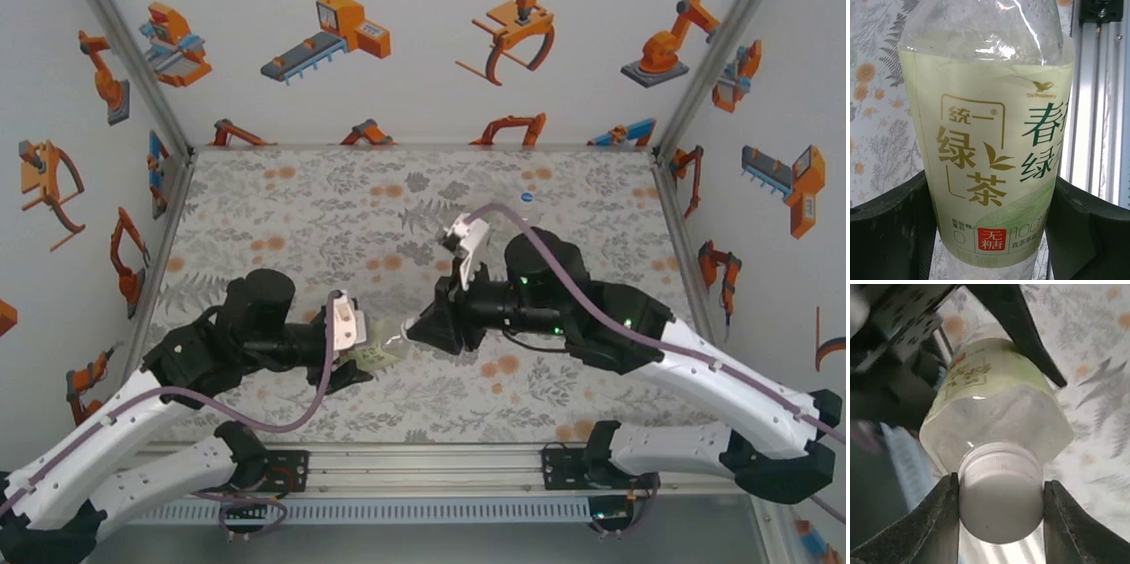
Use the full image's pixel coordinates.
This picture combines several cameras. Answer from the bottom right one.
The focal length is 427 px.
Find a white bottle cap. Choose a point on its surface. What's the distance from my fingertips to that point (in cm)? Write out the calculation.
Where the fingertips would meet: pixel (1003, 486), depth ≈ 14.9 cm
White bottle cap: pixel (1000, 495), depth ≈ 13.5 cm
Forward = object depth − fingertip depth = 13.5 − 14.9 = -1.4 cm
Right of the fingertips ≈ -0.1 cm
Down from the fingertips ≈ 0.1 cm
Distance = √(forward² + right² + down²) = √((-1.4)² + (-0.1)² + 0.1²) = 1.4 cm
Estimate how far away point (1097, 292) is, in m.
0.530
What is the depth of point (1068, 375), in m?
0.512
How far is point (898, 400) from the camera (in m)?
0.219
